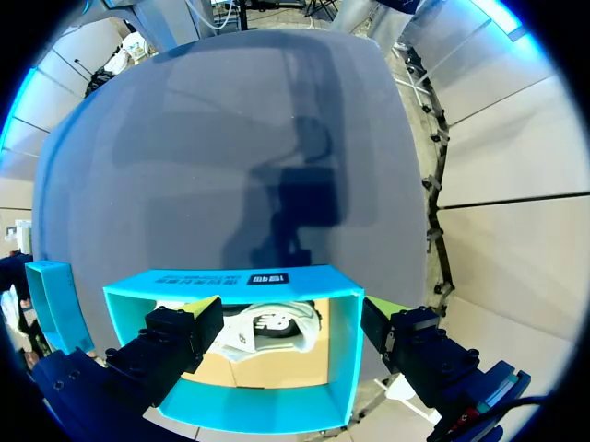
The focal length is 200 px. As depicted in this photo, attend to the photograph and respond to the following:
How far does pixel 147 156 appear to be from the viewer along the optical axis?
31.6 centimetres

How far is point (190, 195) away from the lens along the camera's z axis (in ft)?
1.07

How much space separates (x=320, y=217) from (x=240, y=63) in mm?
411

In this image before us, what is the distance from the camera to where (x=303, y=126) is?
344 millimetres

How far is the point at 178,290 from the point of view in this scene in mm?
211

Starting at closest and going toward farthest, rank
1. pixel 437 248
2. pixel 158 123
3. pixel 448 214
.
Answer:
pixel 158 123
pixel 448 214
pixel 437 248

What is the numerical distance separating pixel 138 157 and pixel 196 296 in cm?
35.3

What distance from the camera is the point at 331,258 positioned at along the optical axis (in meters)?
0.34

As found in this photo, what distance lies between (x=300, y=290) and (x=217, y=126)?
33.5 centimetres

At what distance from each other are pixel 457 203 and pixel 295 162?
113.1 centimetres

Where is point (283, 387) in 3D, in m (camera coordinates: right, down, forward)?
(-0.023, 0.367, 0.329)

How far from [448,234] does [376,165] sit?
3.640 feet

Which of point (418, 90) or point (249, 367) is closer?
point (249, 367)

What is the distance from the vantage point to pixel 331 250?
0.34 meters

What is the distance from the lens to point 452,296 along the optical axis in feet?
3.62

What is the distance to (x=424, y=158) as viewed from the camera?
117.7 cm

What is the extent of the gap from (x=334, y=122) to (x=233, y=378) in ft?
1.95

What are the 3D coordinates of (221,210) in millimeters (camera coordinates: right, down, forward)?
(-128, -27, 330)

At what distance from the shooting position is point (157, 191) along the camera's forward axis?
319 mm

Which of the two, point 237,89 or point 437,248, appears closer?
point 237,89

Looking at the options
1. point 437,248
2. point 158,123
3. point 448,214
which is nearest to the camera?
point 158,123

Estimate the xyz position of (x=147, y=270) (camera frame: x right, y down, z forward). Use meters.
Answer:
(-0.305, 0.093, 0.315)
